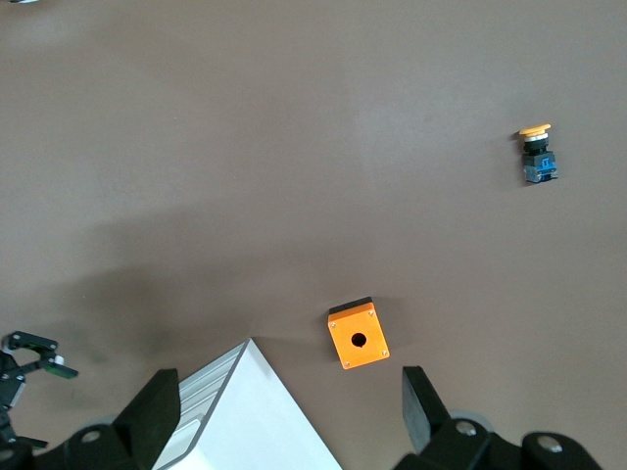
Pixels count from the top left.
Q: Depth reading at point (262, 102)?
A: 22.6 inches
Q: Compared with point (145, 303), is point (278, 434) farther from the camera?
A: no
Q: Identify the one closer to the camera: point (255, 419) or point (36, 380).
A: point (255, 419)
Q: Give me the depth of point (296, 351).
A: 24.6 inches
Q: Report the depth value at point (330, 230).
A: 23.4 inches
